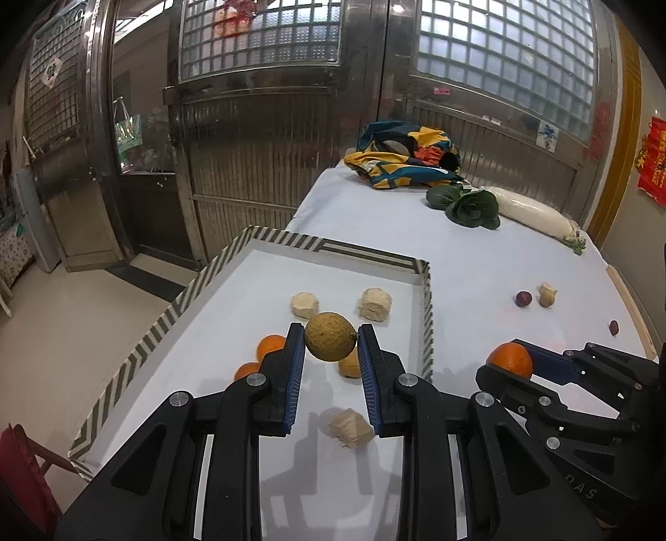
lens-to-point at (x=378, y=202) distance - 47.8 cm
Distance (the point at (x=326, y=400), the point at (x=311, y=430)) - 2.8 cm
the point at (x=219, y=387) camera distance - 18.1 cm
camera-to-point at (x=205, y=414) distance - 6.5 cm
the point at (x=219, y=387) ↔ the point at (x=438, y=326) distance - 22.0 cm
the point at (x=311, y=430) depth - 16.2 cm
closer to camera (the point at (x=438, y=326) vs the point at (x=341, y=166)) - The point at (x=438, y=326)
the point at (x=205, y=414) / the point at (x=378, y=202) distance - 46.9 cm
